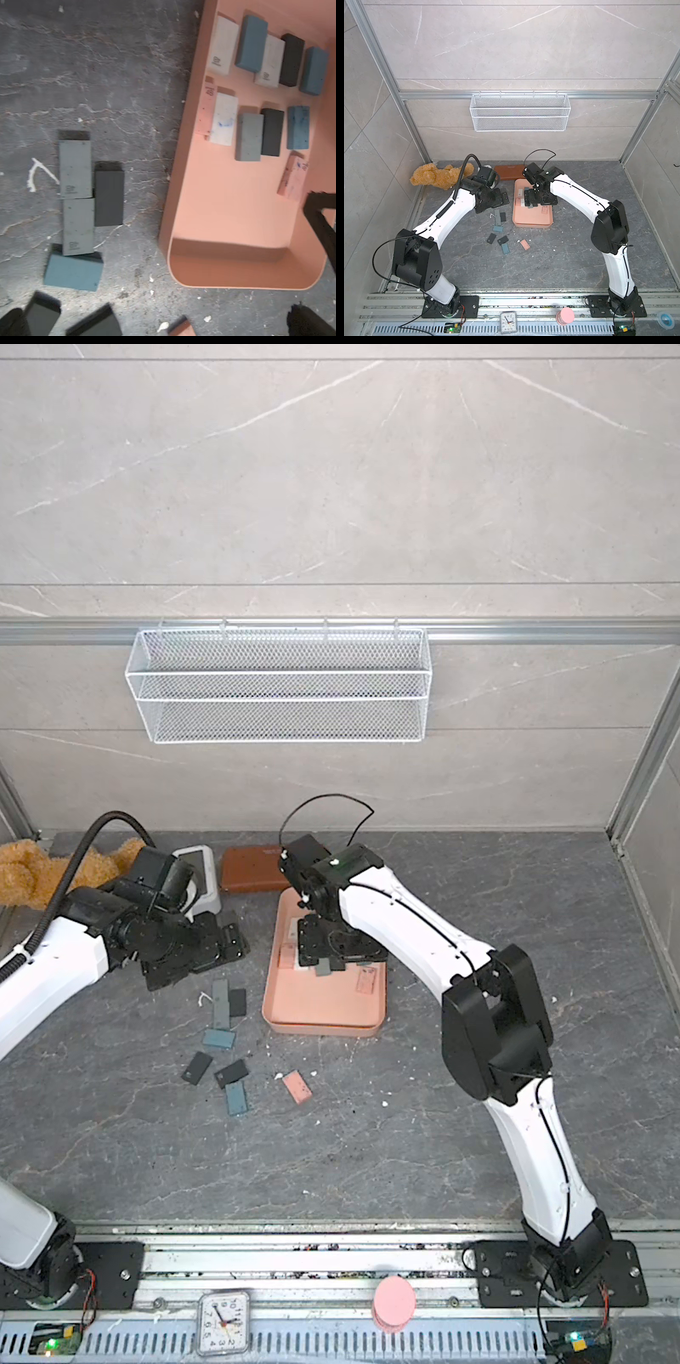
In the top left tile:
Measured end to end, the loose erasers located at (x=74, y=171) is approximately 5.2 centimetres.
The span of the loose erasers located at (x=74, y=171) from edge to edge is 2.6 centimetres.
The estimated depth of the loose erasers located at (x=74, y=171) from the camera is 21.1 centimetres.
